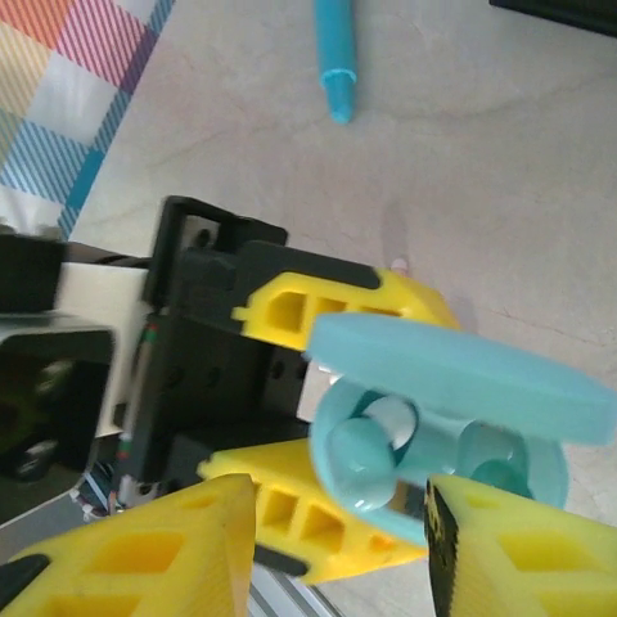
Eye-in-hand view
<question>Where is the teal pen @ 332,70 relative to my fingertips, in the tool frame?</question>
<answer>left: 2 millimetres, up: 67 millimetres, forward: 395 millimetres</answer>
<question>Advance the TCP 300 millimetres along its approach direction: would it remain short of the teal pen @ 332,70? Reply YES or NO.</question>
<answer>YES</answer>
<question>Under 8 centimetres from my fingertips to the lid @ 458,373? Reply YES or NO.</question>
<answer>YES</answer>
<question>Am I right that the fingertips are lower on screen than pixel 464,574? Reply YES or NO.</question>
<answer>NO</answer>
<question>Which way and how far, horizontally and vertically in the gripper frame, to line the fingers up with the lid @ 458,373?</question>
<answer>right: 22 millimetres, up: 21 millimetres</answer>
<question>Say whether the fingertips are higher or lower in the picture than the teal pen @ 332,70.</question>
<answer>lower</answer>
